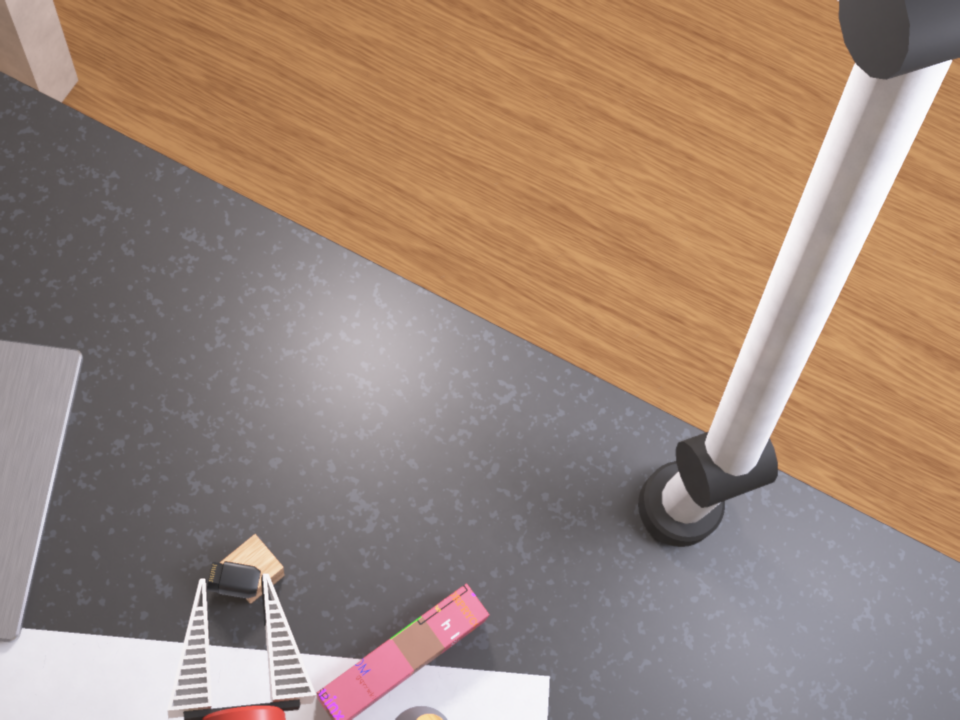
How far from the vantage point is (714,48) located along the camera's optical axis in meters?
2.61

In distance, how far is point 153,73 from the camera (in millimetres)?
2437

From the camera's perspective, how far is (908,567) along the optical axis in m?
1.38

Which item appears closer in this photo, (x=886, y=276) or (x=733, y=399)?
(x=733, y=399)

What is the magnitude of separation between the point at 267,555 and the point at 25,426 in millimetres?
289

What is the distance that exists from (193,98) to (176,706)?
1.66 m

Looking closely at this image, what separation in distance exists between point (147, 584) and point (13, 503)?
15.7cm

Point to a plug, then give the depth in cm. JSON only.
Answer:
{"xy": [234, 579], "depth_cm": 105.4}

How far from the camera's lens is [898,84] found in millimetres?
744

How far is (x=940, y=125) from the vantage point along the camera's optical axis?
102.66 inches

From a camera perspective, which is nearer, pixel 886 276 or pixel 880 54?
pixel 880 54

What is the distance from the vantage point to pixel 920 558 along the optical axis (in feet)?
4.54

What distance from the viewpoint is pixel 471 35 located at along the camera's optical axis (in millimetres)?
2551

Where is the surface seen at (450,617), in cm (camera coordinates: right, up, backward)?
(-2.9, -25.4, -125.7)

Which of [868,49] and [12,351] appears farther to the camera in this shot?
[12,351]

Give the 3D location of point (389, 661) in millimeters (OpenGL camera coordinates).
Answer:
(-88, -292, -1235)

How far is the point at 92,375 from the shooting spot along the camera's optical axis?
1347 mm

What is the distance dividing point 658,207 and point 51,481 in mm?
1469
